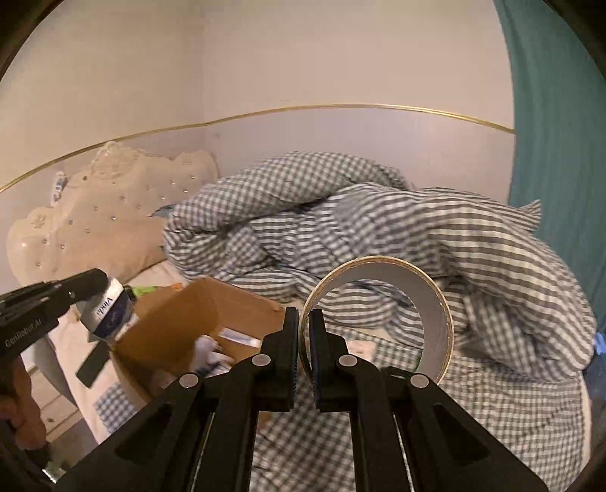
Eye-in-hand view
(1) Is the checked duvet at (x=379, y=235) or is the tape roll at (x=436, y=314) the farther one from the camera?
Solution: the checked duvet
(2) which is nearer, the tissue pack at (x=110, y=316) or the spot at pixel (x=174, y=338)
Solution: the tissue pack at (x=110, y=316)
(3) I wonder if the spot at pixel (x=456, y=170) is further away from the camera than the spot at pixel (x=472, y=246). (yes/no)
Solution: yes
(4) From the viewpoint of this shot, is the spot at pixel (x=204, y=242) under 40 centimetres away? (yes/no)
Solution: no
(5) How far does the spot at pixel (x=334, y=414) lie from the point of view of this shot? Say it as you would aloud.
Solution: thirty-five centimetres
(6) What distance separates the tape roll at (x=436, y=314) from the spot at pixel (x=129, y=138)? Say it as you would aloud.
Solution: one hundred sixty-four centimetres
